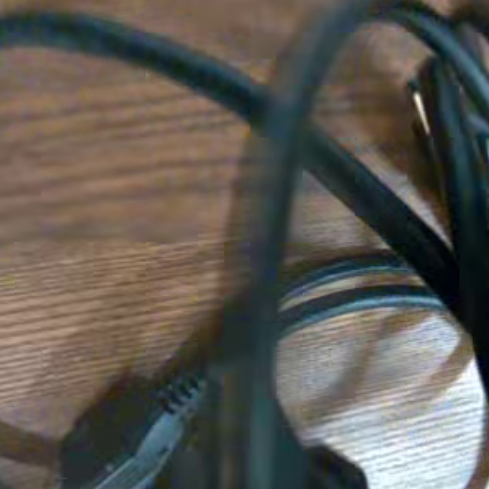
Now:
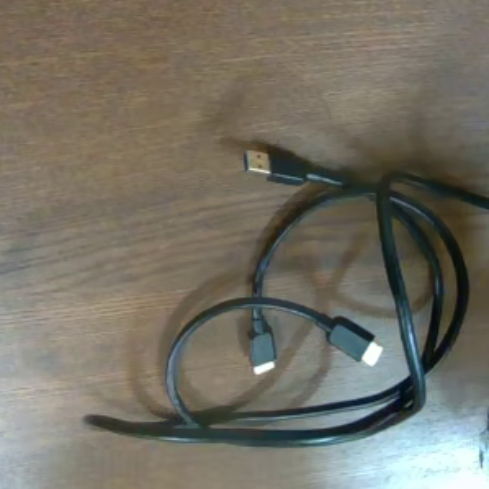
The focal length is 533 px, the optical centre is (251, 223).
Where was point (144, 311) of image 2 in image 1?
out of view
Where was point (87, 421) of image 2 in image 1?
out of view
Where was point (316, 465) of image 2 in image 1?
out of view
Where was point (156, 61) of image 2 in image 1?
out of view
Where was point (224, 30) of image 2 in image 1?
out of view
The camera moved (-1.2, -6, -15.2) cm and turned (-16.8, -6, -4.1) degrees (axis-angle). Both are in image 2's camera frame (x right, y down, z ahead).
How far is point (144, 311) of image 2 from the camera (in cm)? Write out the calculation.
Same point in image 1: out of view, so can't triangulate
Estimated depth ≈ 29.2 cm
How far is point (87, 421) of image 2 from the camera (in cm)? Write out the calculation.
Same point in image 1: out of view, so can't triangulate
Estimated depth ≈ 31.1 cm
